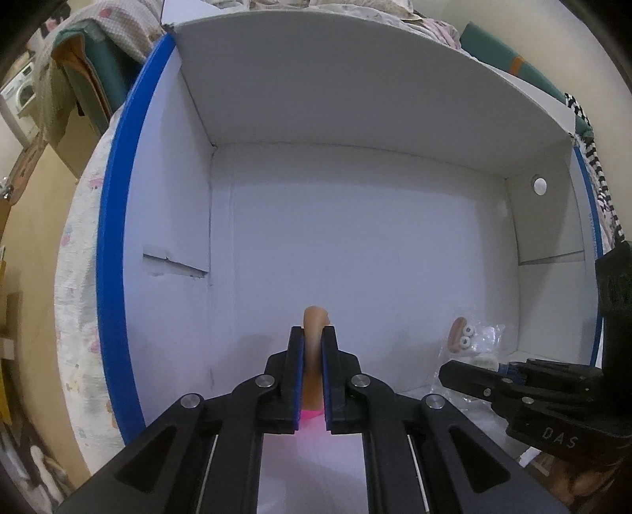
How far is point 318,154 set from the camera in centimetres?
18.7

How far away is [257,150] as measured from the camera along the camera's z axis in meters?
0.18

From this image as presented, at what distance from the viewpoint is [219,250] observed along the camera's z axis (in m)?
0.17

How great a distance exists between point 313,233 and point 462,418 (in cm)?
15.4

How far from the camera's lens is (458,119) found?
138 millimetres

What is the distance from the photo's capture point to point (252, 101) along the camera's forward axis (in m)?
0.13

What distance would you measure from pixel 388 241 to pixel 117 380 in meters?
0.19

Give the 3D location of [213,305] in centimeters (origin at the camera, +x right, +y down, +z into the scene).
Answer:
(-7.3, 2.6, 16.6)

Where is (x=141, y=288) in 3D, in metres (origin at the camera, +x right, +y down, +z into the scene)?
(-0.062, 0.007, 0.072)

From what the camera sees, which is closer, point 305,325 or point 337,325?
point 305,325

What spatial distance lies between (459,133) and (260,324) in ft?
0.73

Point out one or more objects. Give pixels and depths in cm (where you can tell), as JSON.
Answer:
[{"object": "patterned cover", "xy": [78, 276]}, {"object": "white cardboard box", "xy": [355, 245], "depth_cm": 18.4}]

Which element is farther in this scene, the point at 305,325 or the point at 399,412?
the point at 305,325

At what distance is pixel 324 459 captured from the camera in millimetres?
148

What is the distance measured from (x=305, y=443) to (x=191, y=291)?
0.452 ft

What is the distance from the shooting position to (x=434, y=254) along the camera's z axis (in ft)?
0.64

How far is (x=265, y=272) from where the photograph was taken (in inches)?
6.85

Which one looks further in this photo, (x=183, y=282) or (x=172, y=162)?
(x=183, y=282)
